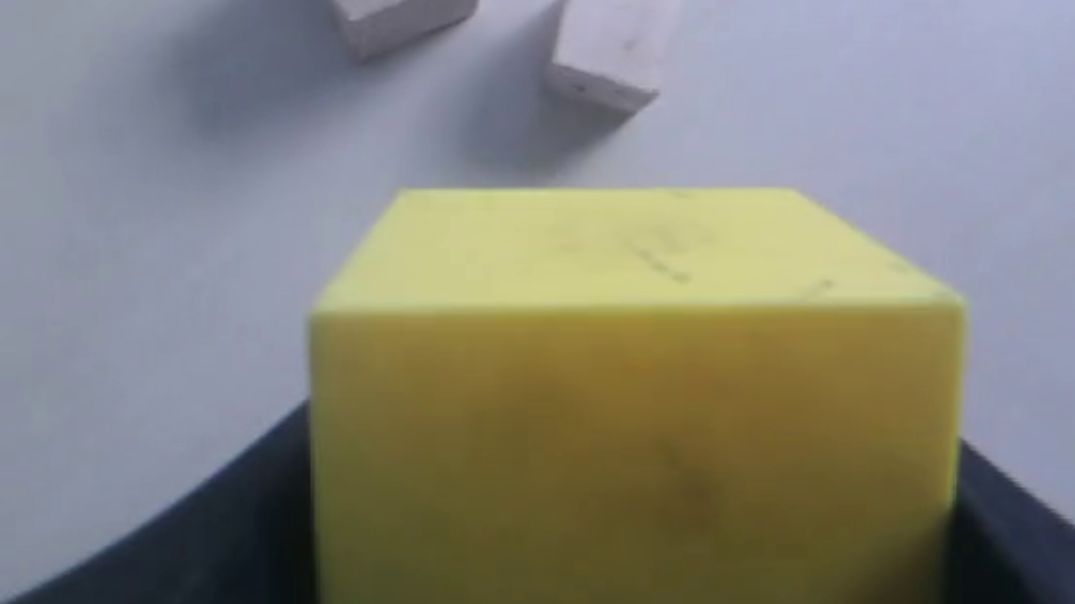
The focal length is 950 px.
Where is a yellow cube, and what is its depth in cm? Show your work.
Location: (635, 432)
Edge pixels: (315, 452), (955, 452)
Apparent size = 955 − 315 = 640 px
Physical size ≈ 5.9 cm
Distance from the camera = focal length × physical size / apparent size = 950 × 5.9 / 640 = 8.8 cm
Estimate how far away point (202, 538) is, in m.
0.080
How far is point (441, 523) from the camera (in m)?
0.087
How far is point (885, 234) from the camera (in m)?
0.394
